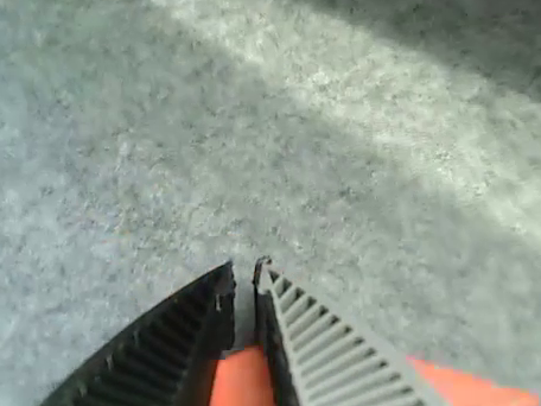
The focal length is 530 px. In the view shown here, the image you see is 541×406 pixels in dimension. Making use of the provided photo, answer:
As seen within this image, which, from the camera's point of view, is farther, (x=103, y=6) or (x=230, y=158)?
(x=103, y=6)

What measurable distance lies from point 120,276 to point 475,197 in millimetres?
88

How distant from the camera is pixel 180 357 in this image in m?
0.097

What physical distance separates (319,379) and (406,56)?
10.1cm

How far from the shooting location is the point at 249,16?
0.161m

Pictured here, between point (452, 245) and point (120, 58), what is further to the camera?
point (120, 58)

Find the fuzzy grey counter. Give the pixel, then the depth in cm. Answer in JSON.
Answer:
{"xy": [122, 92], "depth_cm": 14.9}

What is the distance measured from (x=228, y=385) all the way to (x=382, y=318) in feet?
0.123

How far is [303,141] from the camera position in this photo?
14.2 cm

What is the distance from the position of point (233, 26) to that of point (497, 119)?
0.260 ft

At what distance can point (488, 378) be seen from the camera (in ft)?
0.380

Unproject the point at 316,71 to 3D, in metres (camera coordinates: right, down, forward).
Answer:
(0.013, -0.037, 0.152)

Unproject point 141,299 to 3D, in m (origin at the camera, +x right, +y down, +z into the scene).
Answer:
(-0.030, 0.022, 0.123)

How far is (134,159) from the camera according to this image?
0.140 meters

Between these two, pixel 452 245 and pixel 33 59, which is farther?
pixel 33 59

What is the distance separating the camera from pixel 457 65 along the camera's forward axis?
0.153 meters

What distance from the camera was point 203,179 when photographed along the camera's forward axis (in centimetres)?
13.7

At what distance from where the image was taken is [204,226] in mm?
131
